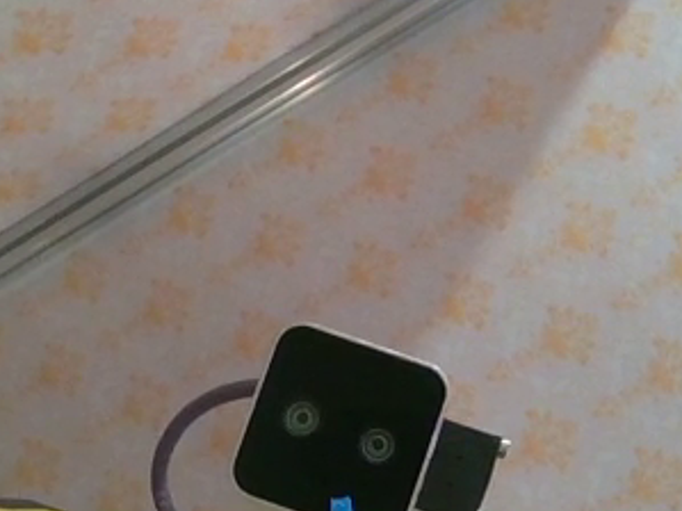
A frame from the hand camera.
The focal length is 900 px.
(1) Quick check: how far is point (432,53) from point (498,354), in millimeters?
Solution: Around 293 millimeters, point to point.
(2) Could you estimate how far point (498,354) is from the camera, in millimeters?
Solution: It's 784 millimeters away.
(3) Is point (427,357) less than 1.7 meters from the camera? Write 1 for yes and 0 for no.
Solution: 1
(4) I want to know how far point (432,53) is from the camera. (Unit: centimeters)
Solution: 87.0 centimeters, roughly.
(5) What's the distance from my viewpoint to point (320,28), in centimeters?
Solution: The camera is 85.9 centimeters from point (320,28).
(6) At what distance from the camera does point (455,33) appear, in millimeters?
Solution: I'd estimate 871 millimeters.
